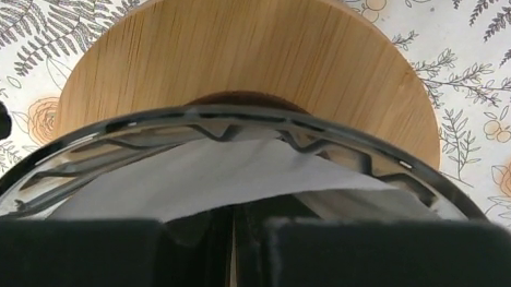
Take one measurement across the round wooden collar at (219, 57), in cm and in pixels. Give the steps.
Actual span: about 8.9 cm
Edge pixels: (89, 48), (415, 71)
Span in the image = sqrt((415 - 89)^2 + (71 - 48)^2) = 327 px
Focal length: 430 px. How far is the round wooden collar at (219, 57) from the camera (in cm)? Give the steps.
Distance = focal length * actual span / span in the image = 430 * 8.9 / 327 = 11.7 cm
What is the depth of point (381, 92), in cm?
11.8
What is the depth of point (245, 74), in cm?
11.8
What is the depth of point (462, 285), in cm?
3.0
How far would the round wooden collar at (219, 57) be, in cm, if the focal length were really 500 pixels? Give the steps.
Distance = focal length * actual span / span in the image = 500 * 8.9 / 327 = 13.6 cm
